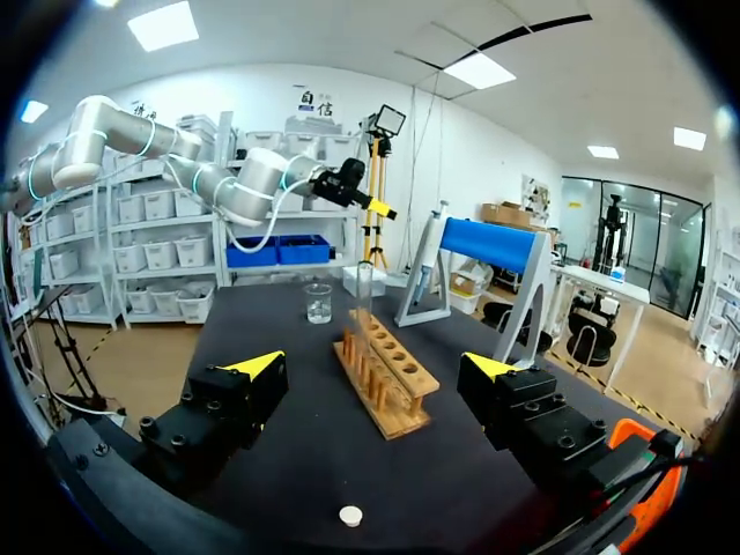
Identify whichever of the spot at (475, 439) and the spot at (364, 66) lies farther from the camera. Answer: The spot at (364, 66) is more distant.
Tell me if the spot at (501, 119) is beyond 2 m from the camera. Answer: Yes.
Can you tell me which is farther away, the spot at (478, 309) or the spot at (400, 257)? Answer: The farther one is the spot at (400, 257).
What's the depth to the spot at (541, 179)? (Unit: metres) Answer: 3.93 m or so.
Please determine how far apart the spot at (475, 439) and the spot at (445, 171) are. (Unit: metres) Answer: Looks like 3.19 m.
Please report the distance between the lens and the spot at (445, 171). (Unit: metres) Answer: About 2.94 m from the camera.
